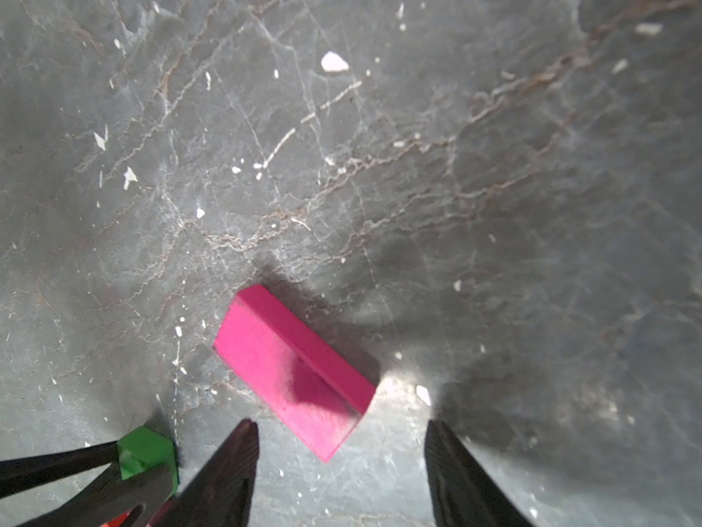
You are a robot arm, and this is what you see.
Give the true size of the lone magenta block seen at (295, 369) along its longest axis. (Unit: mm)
58

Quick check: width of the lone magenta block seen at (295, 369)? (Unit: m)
0.030

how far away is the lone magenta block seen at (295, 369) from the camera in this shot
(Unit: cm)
10.1

